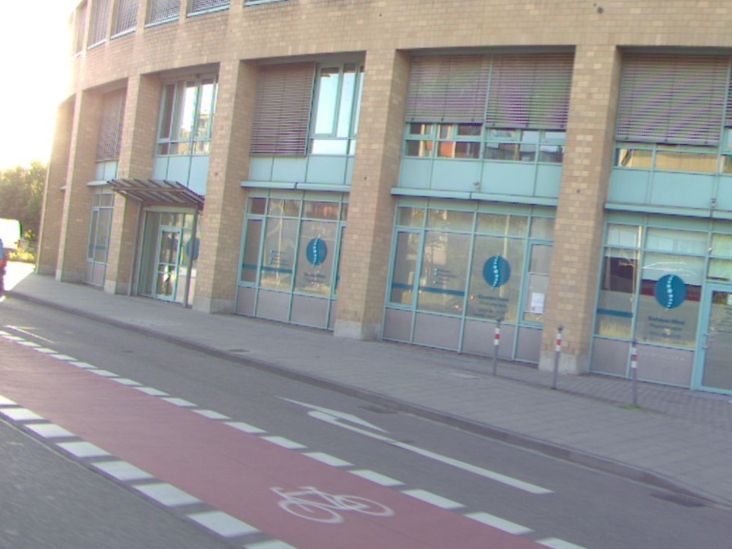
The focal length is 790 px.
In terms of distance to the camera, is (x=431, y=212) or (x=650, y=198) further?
(x=431, y=212)

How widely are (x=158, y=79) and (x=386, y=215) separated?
11.5 meters

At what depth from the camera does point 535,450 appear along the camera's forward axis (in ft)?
30.2

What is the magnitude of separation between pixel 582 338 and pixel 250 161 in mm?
11446

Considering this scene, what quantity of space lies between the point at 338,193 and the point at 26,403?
13.2 metres

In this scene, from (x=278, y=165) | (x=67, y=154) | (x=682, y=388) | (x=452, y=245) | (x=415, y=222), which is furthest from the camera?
(x=67, y=154)

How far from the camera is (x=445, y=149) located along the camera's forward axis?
21915mm

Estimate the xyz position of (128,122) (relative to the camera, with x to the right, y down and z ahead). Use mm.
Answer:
(-7409, -4654, 27519)

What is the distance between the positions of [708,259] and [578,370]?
3.52 metres

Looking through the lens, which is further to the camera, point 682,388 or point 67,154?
point 67,154

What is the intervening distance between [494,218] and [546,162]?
185 centimetres

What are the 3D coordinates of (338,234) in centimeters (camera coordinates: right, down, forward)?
(-64, -96, 2089)

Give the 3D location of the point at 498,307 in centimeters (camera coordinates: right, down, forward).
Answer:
(302, 72, 1781)

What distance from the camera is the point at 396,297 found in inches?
779

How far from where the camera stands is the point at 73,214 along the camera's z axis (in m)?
31.7

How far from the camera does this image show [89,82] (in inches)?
1220

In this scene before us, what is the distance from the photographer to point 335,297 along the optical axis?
20.8m

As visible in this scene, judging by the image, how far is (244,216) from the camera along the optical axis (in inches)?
922

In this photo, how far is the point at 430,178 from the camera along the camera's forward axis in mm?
19273

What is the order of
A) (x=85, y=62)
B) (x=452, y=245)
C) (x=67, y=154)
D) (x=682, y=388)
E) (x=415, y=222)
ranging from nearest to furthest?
1. (x=682, y=388)
2. (x=452, y=245)
3. (x=415, y=222)
4. (x=85, y=62)
5. (x=67, y=154)

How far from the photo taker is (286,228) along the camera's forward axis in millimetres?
22313

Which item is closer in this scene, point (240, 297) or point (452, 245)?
point (452, 245)

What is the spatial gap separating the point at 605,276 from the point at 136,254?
1540 cm
